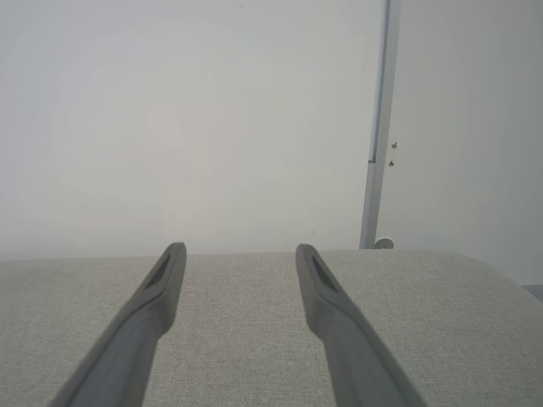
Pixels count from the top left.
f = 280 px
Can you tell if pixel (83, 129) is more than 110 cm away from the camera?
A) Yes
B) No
B
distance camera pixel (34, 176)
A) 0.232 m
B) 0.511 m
B
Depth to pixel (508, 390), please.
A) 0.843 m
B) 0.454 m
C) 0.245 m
C
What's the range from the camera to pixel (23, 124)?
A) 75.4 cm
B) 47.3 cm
B
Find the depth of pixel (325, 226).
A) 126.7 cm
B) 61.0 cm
B
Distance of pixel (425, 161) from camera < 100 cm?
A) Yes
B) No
A
